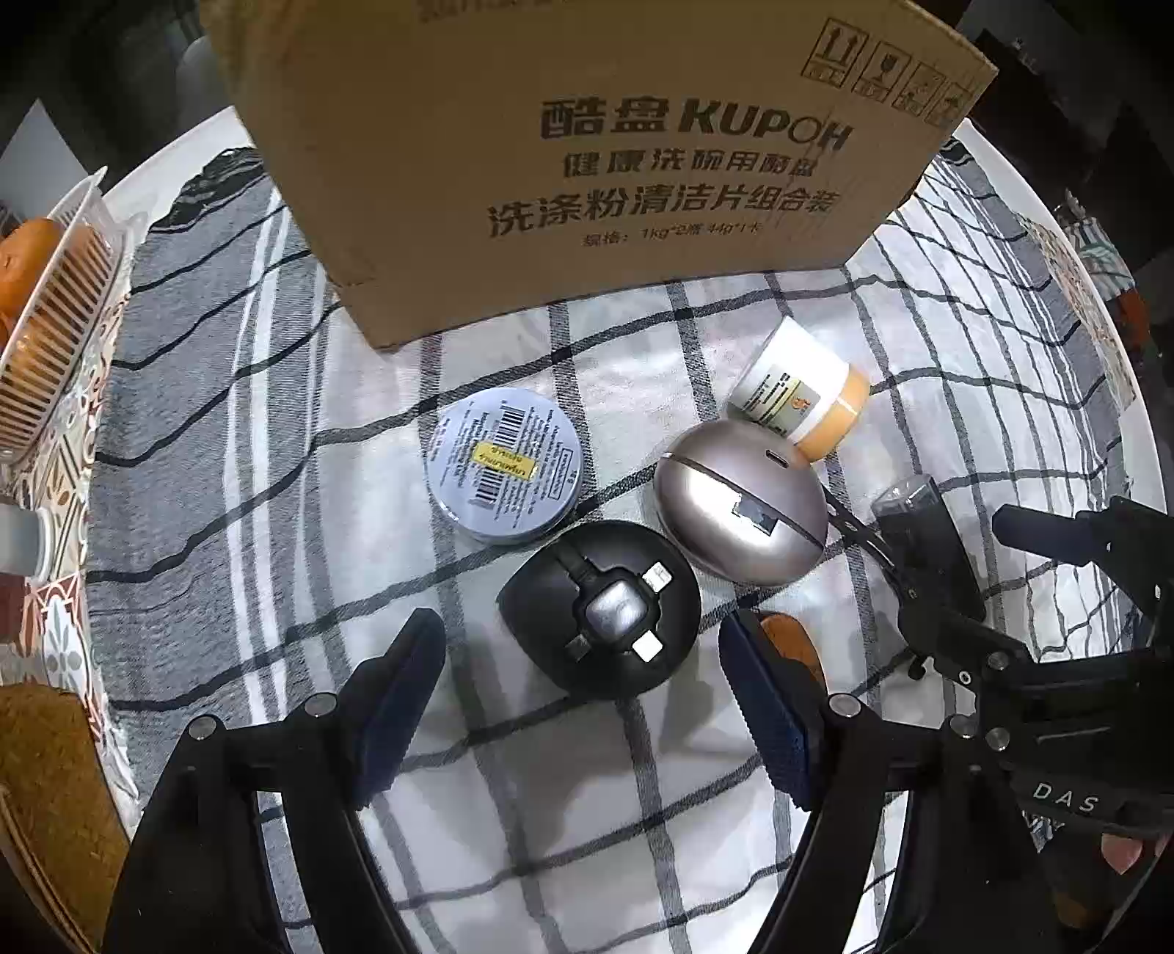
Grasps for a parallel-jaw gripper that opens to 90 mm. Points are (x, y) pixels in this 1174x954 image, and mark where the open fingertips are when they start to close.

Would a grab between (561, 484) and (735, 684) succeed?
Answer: No

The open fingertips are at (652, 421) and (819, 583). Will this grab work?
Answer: Yes

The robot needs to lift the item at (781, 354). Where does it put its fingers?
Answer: [[662, 417], [765, 622]]

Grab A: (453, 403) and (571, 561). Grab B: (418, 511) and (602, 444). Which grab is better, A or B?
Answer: B

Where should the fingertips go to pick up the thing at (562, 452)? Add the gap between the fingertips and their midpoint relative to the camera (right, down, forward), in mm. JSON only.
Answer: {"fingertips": [[409, 507], [606, 437]], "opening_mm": 71, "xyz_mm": [-25, -9, 149]}

